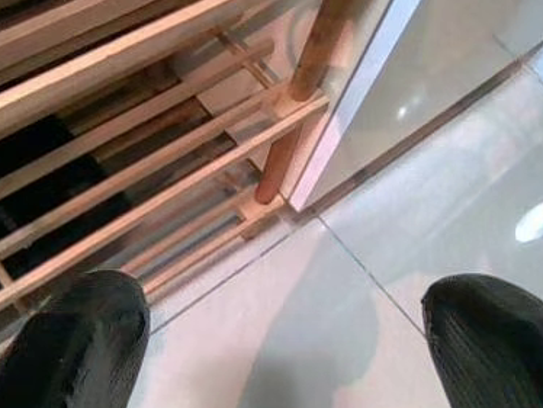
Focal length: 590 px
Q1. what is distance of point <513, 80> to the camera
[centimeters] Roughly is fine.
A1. ~94 cm

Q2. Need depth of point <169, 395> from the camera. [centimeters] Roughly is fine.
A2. ~67 cm

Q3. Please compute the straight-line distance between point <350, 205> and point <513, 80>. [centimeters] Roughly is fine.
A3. ~35 cm

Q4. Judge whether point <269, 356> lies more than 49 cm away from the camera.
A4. Yes

